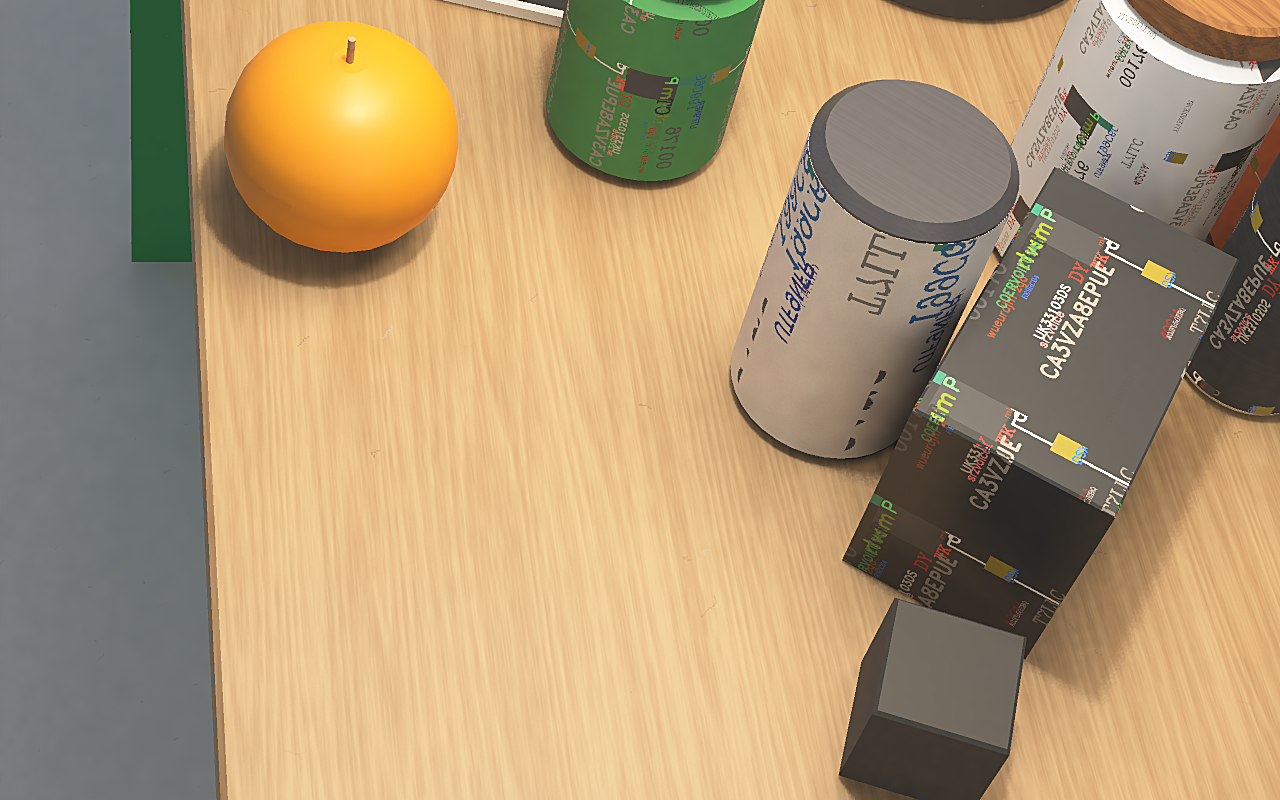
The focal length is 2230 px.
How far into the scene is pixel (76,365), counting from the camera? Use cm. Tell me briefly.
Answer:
The camera sees pixel (76,365) at a depth of 178.3cm.
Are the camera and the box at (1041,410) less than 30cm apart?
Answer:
no
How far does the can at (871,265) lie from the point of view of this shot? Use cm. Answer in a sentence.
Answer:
The distance between the lens and the can at (871,265) is 67.0cm.
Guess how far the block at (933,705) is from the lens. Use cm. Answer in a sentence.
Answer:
The distance from the camera to the block at (933,705) comes out to 65.4cm.
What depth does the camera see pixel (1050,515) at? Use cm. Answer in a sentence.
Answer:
Seen from the camera, pixel (1050,515) lies at a depth of 66.5cm.
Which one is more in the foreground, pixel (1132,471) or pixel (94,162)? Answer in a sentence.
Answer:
The nearer to the camera, of pixel (1132,471) and pixel (94,162), is pixel (1132,471).
